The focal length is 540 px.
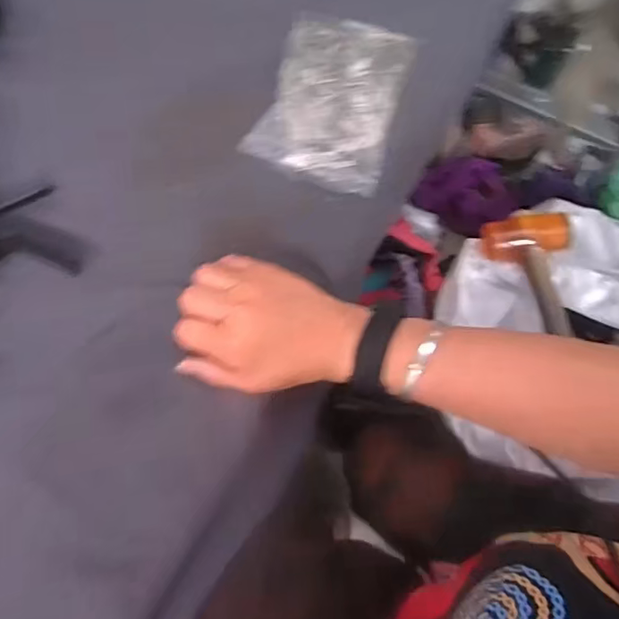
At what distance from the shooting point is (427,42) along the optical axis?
0.570m

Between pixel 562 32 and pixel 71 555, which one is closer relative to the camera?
pixel 71 555

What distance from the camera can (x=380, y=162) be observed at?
1.451 ft

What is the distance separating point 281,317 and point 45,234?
8.83 inches

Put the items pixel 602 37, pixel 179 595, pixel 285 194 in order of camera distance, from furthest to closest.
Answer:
pixel 602 37 → pixel 285 194 → pixel 179 595

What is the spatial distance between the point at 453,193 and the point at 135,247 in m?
0.641

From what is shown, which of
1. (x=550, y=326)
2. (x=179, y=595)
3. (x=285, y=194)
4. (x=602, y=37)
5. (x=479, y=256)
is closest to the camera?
(x=179, y=595)

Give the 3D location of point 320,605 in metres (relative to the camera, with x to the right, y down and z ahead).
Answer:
(0.008, 0.222, 0.407)

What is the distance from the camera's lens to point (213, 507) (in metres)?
0.380

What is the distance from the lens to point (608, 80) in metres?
1.097

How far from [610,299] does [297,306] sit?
0.469m

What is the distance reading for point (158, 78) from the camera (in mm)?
583

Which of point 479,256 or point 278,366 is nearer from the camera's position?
point 278,366

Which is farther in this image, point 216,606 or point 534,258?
point 534,258

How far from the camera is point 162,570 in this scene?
14.46 inches

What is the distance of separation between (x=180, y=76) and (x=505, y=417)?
491mm

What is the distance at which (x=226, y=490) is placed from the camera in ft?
1.265

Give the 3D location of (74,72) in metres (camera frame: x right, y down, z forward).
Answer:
(-0.236, -0.237, 0.545)

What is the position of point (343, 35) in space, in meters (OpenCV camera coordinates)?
(0.030, -0.237, 0.469)

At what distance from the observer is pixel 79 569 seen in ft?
1.209

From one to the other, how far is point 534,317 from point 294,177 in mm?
420

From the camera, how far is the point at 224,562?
384mm

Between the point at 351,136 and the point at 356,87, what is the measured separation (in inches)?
1.72
